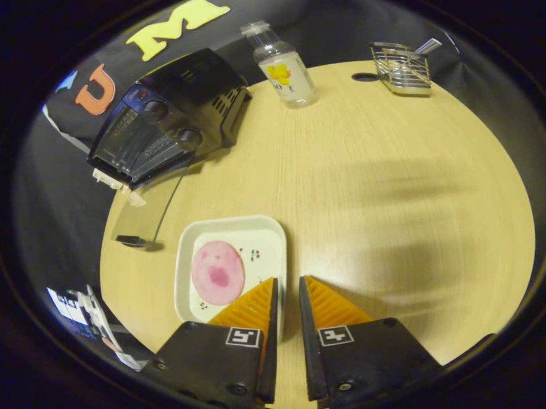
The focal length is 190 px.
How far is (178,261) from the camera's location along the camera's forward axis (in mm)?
185

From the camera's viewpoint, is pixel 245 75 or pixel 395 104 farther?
pixel 245 75

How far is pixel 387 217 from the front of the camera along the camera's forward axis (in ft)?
0.424

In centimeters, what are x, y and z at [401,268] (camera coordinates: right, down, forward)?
(9.7, 5.5, 10.5)

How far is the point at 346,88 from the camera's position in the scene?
233 mm

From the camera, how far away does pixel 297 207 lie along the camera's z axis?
17.1cm

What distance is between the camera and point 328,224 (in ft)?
0.492

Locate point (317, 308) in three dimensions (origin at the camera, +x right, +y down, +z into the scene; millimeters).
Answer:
(26, 70, 91)

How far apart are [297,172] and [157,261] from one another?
0.254 metres

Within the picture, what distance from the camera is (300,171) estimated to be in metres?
0.190

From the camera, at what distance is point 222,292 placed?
156 mm

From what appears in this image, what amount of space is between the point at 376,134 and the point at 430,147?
67 mm

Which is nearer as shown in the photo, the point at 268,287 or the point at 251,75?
the point at 268,287

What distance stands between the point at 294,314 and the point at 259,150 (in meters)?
0.219

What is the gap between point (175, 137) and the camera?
216 millimetres

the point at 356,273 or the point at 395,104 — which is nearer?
the point at 356,273

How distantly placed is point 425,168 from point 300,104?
0.674 feet
